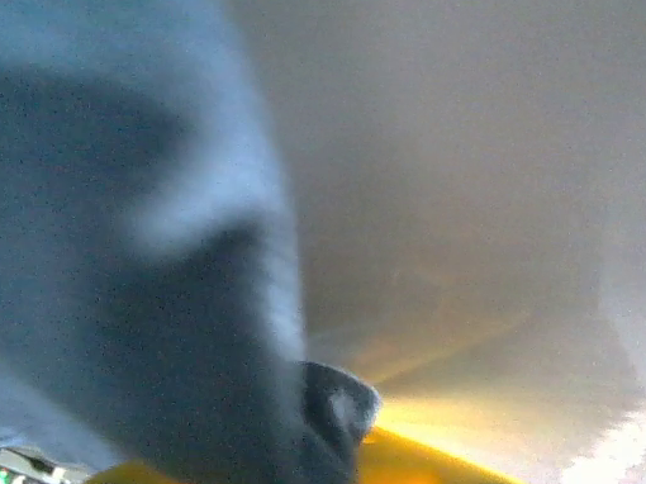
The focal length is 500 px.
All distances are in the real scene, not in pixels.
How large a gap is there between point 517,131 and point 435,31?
0.47 inches

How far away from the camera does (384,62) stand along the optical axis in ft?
0.14

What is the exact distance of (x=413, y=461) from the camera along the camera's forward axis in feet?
0.23

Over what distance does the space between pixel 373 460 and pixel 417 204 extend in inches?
1.55

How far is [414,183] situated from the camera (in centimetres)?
5.2

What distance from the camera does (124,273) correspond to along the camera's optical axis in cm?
7.5

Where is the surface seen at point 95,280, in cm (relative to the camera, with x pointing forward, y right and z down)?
(7.8, -3.7, 0.6)

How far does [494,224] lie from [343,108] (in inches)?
0.82

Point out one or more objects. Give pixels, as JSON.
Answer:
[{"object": "cloth", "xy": [82, 266]}]

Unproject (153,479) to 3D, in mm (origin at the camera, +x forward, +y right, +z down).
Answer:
(64, -22, 32)

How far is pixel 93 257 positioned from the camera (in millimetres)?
74

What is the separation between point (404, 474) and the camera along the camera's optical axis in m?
0.07

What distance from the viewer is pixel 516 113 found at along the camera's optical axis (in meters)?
0.04

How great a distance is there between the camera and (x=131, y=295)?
0.08 metres
